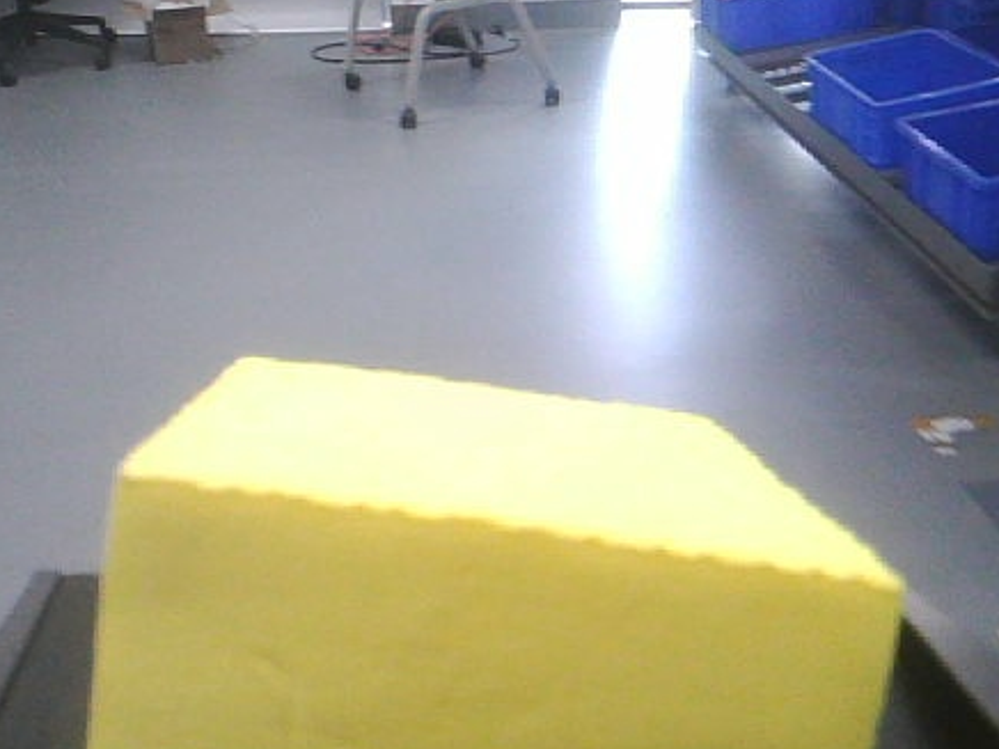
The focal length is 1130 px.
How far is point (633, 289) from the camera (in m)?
2.511
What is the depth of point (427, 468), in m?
0.081
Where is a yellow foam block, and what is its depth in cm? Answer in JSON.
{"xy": [477, 626], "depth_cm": 7.5}
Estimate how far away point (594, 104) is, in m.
3.678
